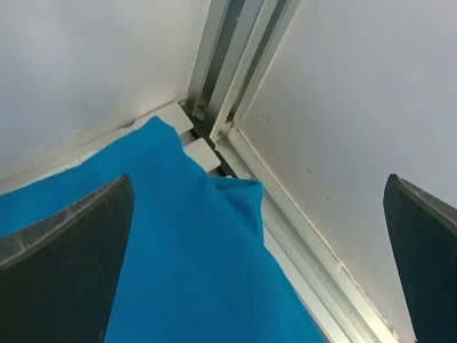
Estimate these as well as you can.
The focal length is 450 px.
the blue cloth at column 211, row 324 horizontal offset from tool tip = 2.4 cm left
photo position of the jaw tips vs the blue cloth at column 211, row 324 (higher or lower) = higher
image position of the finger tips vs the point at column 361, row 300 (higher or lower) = higher
